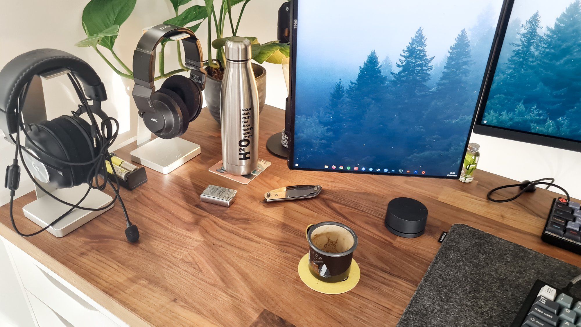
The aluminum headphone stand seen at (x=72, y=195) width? 12.9 cm
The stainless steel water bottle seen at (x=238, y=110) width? 6.2 cm
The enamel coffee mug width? 6.3 cm
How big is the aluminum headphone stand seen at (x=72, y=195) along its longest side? 23.8 cm
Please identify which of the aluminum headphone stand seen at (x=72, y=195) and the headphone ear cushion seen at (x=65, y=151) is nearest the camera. the headphone ear cushion
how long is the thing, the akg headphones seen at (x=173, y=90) 18.9 cm
